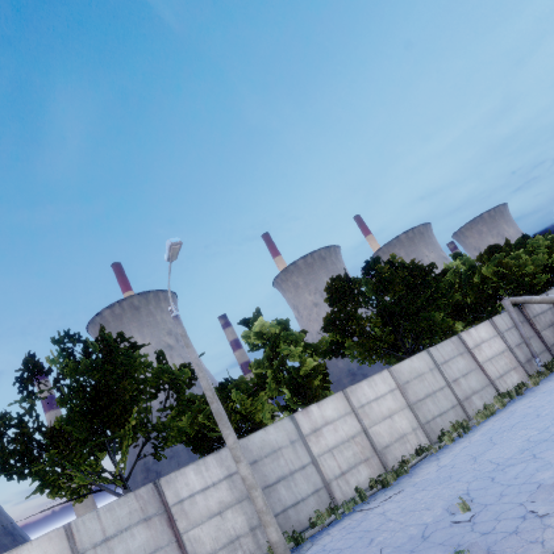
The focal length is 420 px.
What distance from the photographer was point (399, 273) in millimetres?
24234

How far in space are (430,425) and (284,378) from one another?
6698mm

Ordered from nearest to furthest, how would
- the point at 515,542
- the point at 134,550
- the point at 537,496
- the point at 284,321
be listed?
the point at 515,542
the point at 537,496
the point at 134,550
the point at 284,321

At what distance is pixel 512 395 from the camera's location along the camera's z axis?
69.2 ft

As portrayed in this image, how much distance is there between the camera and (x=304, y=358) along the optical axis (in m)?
18.8

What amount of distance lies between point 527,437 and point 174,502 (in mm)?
11453

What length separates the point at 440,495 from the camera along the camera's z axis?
12093 millimetres

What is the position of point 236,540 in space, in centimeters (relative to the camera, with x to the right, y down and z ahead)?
(-134, 869, 1287)

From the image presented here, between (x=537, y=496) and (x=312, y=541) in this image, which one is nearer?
(x=537, y=496)

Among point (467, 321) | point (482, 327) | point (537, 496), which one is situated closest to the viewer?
point (537, 496)

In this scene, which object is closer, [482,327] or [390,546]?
[390,546]

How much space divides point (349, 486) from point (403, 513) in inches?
167

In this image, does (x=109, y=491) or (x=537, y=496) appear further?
(x=109, y=491)

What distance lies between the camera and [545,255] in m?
32.9

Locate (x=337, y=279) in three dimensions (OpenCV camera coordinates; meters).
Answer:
(3.64, 0.42, 27.57)

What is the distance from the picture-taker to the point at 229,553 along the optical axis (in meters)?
12.6

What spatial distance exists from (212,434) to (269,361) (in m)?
4.46

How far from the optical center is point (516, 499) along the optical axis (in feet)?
32.1

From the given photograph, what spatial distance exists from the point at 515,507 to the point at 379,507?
194 inches

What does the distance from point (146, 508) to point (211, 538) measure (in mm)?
2325

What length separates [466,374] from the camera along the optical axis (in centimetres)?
2203

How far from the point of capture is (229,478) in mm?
13784

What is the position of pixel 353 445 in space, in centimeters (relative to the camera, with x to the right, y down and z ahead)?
(299, 688, 1680)
